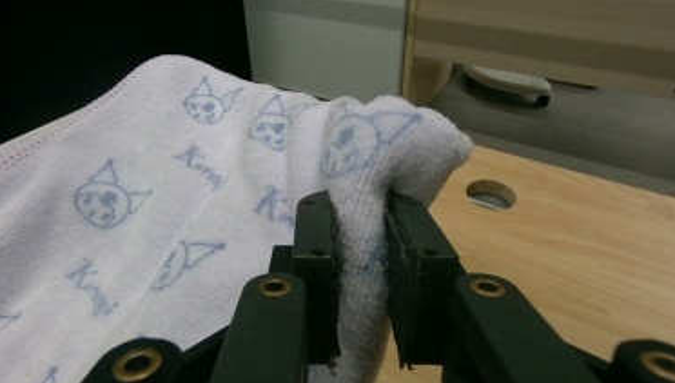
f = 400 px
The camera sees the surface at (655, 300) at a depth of 310 mm.
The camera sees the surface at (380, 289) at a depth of 89 mm.
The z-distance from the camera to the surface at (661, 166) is 1417 mm.
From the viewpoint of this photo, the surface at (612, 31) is 1137 mm away.
